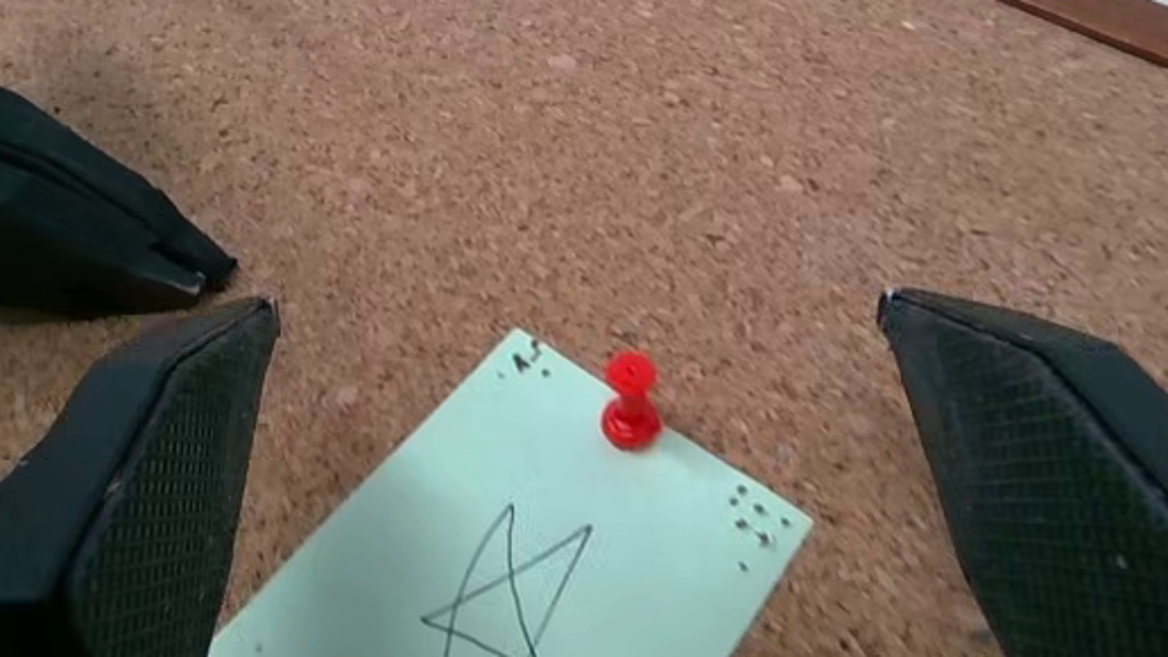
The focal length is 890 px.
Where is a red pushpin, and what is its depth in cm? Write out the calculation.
Pixel: (632, 399)
Edge pixels: (632, 350), (632, 449)
Apparent size = 449 - 350 = 99 px
True size ~ 1.4 cm
Distance = focal length * true size / apparent size = 890 * 1.4 / 99 = 12.6 cm
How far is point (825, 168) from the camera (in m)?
0.158
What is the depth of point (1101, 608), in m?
0.066
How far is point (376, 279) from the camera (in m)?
0.146
